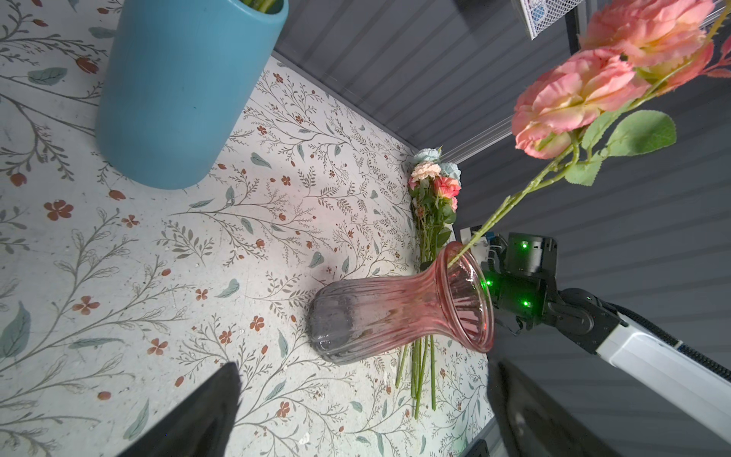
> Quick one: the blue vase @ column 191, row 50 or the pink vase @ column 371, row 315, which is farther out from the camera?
The pink vase
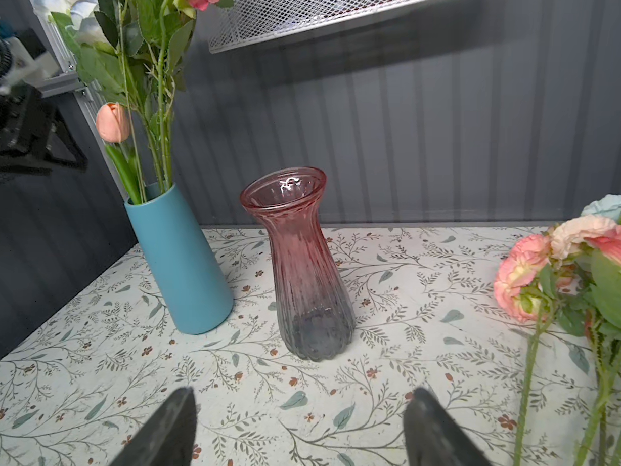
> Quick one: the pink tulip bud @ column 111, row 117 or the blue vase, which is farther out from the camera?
The blue vase
